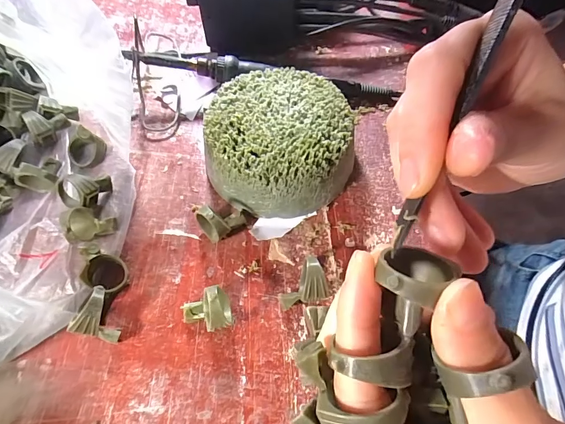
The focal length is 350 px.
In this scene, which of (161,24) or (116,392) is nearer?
(116,392)

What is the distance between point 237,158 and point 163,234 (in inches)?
3.05

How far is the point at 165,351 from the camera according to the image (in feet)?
0.677

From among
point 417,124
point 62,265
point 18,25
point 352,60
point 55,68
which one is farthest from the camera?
point 352,60

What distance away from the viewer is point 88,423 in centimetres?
18.9

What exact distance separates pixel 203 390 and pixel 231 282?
2.50 inches

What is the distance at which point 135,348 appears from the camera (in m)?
0.207

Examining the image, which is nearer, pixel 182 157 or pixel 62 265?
pixel 62 265

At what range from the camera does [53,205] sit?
9.83 inches

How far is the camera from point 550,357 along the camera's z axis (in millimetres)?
275

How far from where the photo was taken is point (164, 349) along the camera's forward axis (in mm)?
207

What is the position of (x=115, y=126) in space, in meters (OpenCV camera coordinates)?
(-0.114, -0.059, 0.239)

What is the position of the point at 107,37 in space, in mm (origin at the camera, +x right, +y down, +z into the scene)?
(-106, -106, 211)

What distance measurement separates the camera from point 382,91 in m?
0.292

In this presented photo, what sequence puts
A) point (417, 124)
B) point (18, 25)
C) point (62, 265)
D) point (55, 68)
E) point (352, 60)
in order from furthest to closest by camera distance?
point (352, 60), point (62, 265), point (55, 68), point (18, 25), point (417, 124)

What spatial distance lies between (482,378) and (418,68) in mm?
92

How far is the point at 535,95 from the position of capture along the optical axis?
0.125m

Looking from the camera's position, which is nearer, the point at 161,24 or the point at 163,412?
the point at 163,412

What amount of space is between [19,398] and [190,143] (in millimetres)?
195

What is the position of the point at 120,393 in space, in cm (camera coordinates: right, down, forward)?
(-9.1, 10.2, 19.6)

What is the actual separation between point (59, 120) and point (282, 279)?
0.210m

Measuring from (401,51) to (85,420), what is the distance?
0.373 m

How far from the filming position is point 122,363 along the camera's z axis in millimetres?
203
